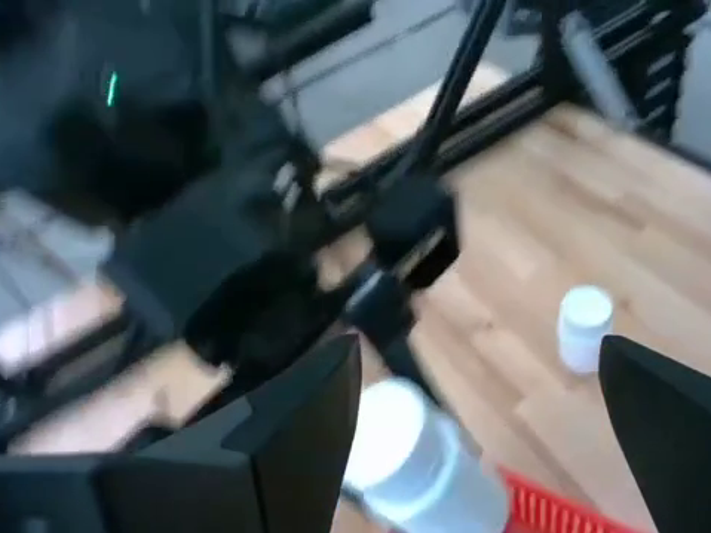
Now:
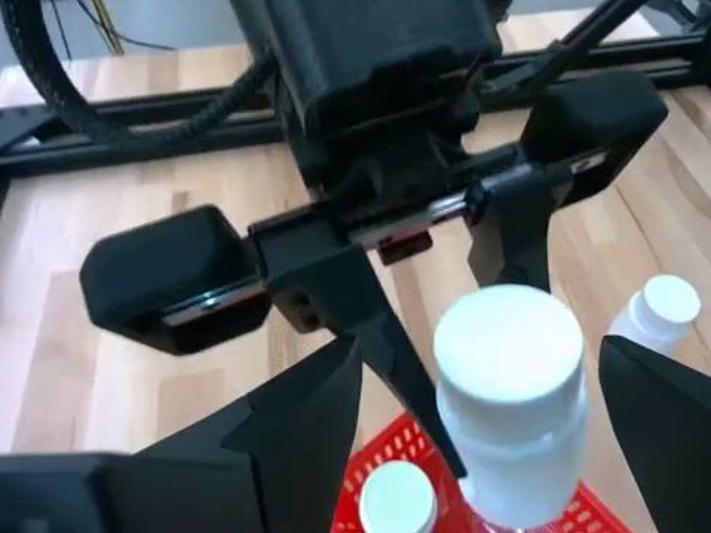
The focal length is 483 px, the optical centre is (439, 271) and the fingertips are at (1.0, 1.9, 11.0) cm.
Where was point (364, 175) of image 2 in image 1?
[249, 349]
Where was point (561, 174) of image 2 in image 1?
[395, 277]
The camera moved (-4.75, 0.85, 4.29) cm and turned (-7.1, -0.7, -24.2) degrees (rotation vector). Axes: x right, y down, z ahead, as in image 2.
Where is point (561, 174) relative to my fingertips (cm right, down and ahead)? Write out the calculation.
Match in image 1: (395, 277)
Lens distortion: small
Corrected for the turn = (395, 277) rotated by (7.1, 0.7, 24.2) degrees = (414, 201)
Disparity in x = 414 - 561 = -147 px
Pixels from centre = 414 - 439 = -25 px
Depth = (focal length * move right - pixels from centre * move ahead) / disparity = (483 * (-4.75) - (-25) * 4.29) / (-147) = (-2294.25 - (-107.25)) / (-147) = -2187 / (-147) = 14.9 cm
Right of the camera = (x - centre x) * depth / focal length = (561 - 439) * 14.9 / 483 = 3.8 cm
Down from the camera = (y - centre y) * depth / focal length = (174 - 271) * 14.9 / 483 = -3.0 cm
From the fingertips = (right, down, depth) - fingertips = (3.8, -3.0, 14.9) - (1.0, 1.9, 11.0) = (2.8, -4.9, 3.9) cm
Between the fingers? no
